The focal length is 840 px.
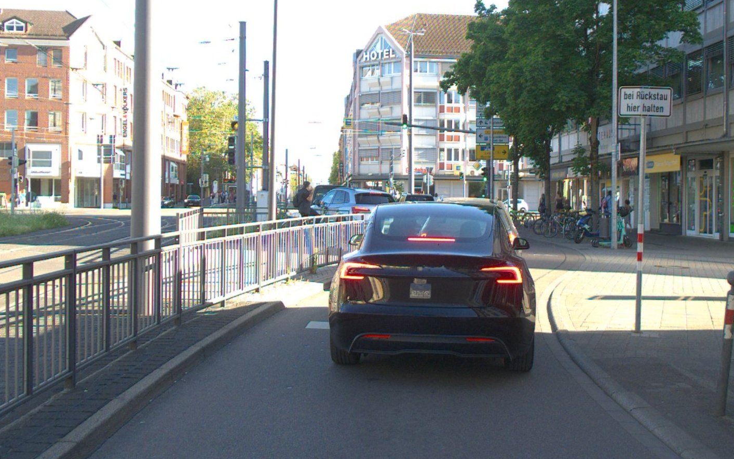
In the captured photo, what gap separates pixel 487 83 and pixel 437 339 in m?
28.3

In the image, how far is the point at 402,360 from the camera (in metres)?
7.57

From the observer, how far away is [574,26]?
88.4 ft

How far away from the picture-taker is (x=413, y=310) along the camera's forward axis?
271 inches

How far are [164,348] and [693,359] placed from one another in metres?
4.89

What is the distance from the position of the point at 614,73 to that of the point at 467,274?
2090cm

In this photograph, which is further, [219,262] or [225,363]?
[219,262]

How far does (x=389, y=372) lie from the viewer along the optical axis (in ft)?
22.5

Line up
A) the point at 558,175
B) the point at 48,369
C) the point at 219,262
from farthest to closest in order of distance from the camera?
the point at 558,175
the point at 219,262
the point at 48,369

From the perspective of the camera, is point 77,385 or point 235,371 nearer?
point 77,385

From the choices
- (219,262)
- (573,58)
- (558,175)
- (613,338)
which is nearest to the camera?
(613,338)

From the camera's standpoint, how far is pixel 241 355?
26.2 feet

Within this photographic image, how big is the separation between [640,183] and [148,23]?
3223 cm

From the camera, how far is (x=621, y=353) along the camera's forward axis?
8119 millimetres

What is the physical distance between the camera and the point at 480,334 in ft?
22.4

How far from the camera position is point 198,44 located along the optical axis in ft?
84.1

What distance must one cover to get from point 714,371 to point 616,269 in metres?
10.5

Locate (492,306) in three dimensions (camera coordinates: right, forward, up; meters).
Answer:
(1.02, 6.80, -0.59)

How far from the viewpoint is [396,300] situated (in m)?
6.91

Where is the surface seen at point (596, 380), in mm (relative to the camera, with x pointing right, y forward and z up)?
(1974, 7231, -1232)

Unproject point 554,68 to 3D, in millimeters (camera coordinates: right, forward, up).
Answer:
(6879, 30500, 5647)

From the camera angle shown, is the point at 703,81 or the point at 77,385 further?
the point at 703,81

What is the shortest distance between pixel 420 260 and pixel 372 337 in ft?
2.38
